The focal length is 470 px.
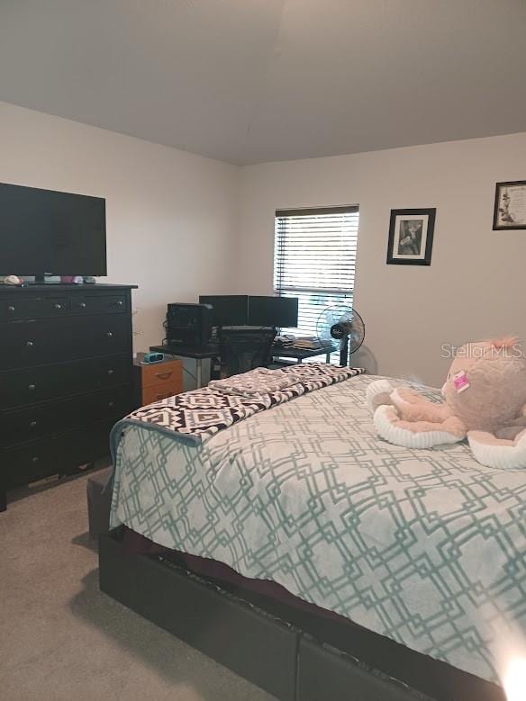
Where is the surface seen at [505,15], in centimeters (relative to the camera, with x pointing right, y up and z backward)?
(100, 139, -196)

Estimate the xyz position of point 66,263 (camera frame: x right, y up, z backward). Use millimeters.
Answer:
(-1297, 576, -3127)

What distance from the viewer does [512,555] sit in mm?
1226

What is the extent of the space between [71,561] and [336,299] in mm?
3180

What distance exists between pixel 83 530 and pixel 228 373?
1.80m

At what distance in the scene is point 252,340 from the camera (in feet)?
12.8

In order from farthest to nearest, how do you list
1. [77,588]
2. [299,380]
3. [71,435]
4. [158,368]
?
1. [158,368]
2. [71,435]
3. [299,380]
4. [77,588]

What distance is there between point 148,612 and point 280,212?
149 inches

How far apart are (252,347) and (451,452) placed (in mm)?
2404

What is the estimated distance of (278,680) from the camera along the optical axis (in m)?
1.55

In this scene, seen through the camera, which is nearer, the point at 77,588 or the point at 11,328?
the point at 77,588

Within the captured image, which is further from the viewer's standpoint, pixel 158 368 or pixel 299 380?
pixel 158 368

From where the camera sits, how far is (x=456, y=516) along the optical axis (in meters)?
1.31

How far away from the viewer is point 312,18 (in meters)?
2.07

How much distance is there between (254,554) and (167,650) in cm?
61

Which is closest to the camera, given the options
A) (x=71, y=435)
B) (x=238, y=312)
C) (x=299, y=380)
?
(x=299, y=380)

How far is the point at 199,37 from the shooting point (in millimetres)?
2225

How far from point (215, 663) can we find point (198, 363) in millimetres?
2545

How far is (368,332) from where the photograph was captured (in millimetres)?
4344

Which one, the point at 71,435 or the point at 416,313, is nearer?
the point at 71,435

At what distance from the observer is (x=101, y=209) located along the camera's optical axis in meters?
3.29

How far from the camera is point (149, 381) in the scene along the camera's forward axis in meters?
3.65

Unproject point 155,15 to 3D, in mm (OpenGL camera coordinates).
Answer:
(-465, 1449, -2051)
